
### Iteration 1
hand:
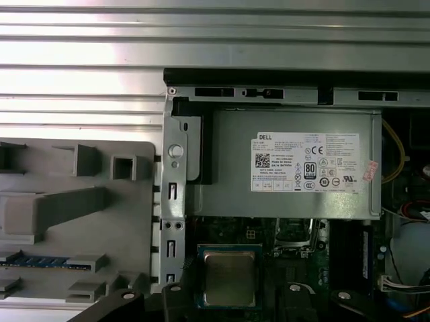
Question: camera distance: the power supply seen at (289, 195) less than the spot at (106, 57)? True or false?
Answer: true

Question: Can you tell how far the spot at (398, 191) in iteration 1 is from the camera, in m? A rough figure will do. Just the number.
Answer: 0.33

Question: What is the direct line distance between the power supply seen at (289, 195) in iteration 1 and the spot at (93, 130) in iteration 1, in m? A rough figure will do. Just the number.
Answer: 0.28


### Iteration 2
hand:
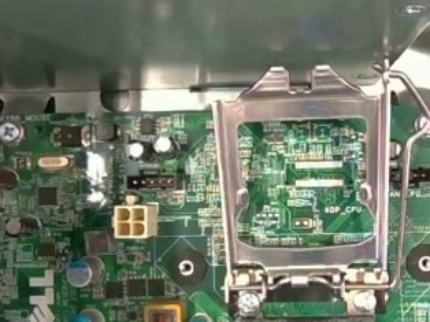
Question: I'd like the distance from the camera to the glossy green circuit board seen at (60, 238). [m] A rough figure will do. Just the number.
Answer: 0.18

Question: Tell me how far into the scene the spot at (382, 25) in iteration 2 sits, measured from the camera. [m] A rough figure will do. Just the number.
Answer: 0.11

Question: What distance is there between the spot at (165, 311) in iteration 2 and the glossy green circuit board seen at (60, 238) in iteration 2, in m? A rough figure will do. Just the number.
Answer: 0.04

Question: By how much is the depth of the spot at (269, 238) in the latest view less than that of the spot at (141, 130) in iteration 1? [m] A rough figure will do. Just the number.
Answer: 0.18

